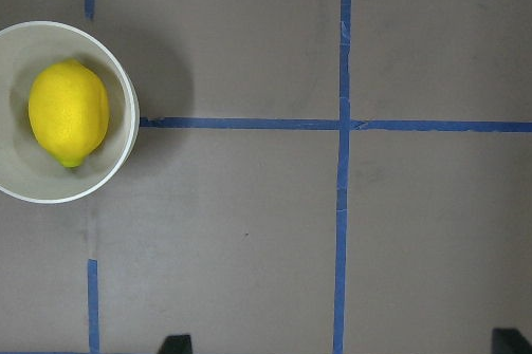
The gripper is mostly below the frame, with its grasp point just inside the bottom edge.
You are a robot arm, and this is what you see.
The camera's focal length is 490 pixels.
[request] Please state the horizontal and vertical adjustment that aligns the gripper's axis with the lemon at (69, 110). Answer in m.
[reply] 0.215 left / 0.079 up
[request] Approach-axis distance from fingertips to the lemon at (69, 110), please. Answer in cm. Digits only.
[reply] 26.9
